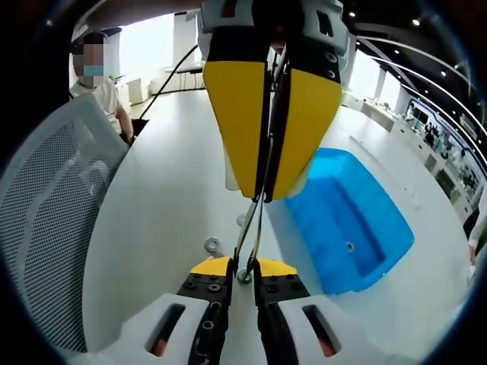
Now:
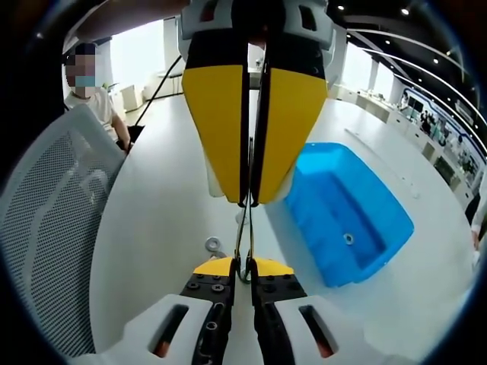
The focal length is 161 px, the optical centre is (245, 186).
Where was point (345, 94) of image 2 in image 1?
[350, 101]
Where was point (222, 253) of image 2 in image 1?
[221, 253]
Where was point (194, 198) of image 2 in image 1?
[196, 195]
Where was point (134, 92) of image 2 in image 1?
[140, 85]
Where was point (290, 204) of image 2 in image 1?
[293, 208]
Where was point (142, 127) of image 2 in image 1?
[146, 121]
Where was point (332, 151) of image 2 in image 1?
[337, 157]
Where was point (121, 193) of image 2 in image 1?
[121, 186]
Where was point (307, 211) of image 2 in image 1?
[310, 216]
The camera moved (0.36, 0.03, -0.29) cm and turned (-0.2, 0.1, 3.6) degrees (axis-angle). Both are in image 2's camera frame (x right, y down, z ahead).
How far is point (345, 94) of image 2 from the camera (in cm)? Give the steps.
In image 1: (350, 101)
Lens distortion: too large to triangulate
Depth ~ 236.8 cm
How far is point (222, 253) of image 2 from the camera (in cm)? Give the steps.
In image 1: (221, 253)
Lens distortion: too large to triangulate
Depth ~ 14.2 cm
